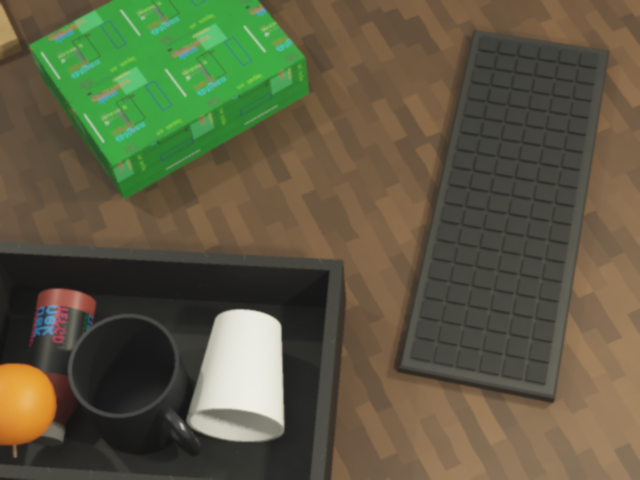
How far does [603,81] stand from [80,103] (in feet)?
1.580

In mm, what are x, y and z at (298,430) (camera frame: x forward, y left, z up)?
(1014, 18, -156)

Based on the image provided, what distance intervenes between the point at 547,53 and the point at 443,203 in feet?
0.624

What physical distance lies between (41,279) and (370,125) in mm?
333

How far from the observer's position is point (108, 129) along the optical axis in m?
1.100

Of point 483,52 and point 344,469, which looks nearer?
point 344,469

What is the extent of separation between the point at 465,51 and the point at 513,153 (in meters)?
0.134

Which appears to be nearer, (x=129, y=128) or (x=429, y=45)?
(x=129, y=128)

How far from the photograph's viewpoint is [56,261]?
1.032 meters

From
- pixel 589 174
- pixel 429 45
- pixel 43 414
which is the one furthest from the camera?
pixel 429 45

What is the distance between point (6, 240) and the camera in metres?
1.119

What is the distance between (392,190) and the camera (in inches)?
44.17

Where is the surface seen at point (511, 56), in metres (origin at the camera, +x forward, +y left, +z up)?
(1.169, -0.181, 0.173)

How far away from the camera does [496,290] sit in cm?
105.2

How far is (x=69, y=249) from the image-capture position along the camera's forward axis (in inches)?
40.33

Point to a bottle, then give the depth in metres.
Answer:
[56,349], 1.006 metres

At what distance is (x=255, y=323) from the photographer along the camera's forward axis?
3.250 feet

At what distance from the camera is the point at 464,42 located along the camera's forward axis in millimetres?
1197

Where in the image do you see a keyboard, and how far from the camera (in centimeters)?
(508, 218), 108.6 centimeters
